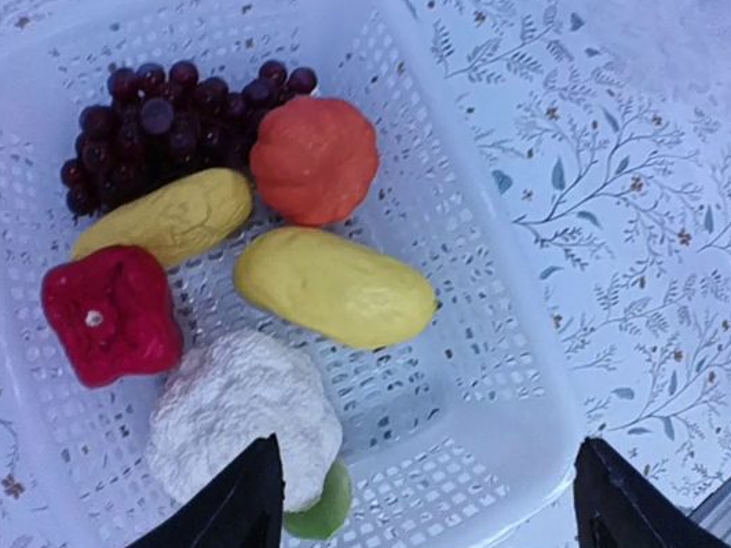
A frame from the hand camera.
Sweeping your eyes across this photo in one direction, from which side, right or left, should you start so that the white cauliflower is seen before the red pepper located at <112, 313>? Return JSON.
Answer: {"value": "right"}
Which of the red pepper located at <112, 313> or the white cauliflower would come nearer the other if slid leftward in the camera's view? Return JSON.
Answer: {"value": "the white cauliflower"}
